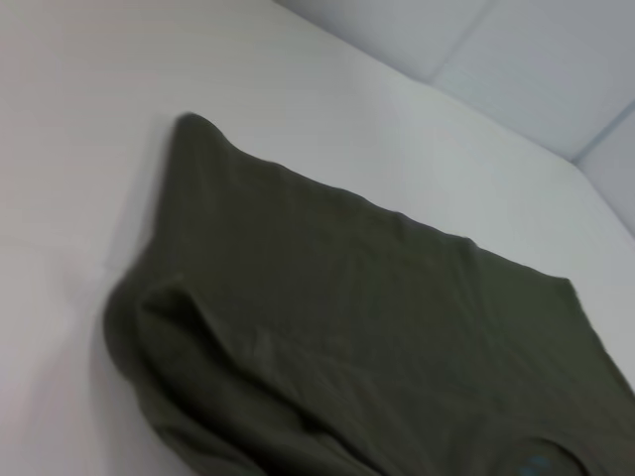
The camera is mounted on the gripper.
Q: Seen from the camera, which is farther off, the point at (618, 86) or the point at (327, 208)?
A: The point at (618, 86) is more distant.
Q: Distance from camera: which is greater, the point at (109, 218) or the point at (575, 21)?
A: The point at (575, 21).
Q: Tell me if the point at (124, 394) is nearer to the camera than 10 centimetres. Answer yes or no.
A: no
